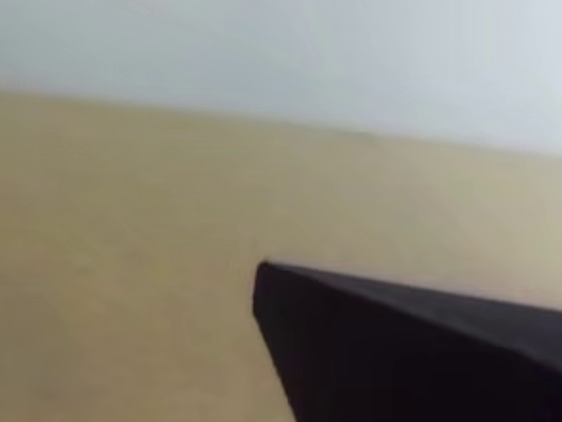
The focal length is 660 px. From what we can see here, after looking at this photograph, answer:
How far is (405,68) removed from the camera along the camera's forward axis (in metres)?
0.78

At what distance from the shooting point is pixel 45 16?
602 millimetres

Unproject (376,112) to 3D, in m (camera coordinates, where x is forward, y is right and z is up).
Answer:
(0.792, 0.118, 0.114)

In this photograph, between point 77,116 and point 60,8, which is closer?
point 77,116

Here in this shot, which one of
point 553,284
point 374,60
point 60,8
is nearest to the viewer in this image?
point 553,284

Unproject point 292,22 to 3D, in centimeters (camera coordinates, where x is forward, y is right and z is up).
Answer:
(69.8, 1.8, 20.0)

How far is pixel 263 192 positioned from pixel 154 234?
0.11m

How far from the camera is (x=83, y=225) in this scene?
363mm

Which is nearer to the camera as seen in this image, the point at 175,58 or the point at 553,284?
the point at 553,284

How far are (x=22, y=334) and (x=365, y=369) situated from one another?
228mm

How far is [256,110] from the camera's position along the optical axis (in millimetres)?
735

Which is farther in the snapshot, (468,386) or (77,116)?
(77,116)

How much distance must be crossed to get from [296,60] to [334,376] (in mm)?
657

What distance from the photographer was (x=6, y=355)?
259 mm

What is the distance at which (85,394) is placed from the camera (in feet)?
0.84

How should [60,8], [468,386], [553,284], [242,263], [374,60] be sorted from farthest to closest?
[374,60], [60,8], [553,284], [242,263], [468,386]

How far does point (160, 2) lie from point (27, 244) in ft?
1.25

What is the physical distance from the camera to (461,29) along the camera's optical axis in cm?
77.9

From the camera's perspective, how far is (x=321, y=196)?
0.48m

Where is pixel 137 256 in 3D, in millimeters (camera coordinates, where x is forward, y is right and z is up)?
(354, -77, -25)

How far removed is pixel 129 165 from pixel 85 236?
0.10m

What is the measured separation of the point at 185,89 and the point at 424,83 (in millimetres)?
303

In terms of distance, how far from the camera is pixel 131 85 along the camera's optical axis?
0.67 metres
